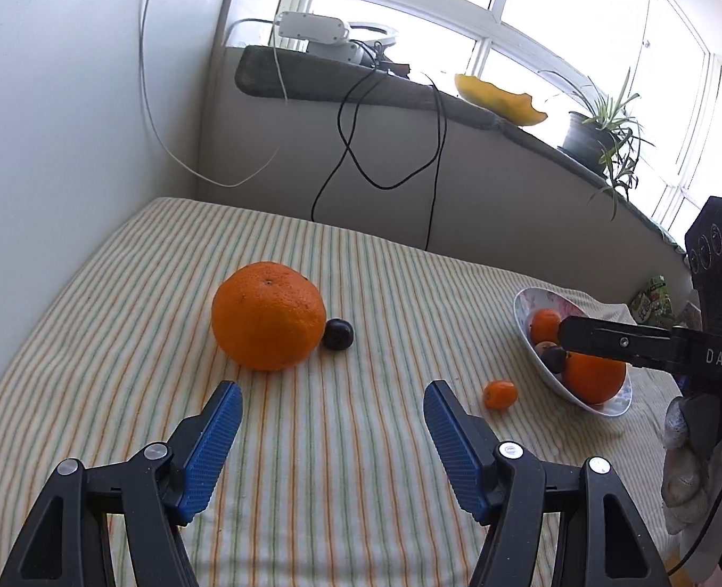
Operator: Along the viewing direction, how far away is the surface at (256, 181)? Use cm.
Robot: 50.1 cm
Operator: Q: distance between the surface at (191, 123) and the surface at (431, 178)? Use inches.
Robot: 15.6 in
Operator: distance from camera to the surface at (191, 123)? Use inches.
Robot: 15.4 in
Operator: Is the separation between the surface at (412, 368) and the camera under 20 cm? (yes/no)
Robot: no
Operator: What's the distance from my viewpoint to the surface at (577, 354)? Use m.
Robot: 0.242 m
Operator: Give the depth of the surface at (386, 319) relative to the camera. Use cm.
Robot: 27.4 cm
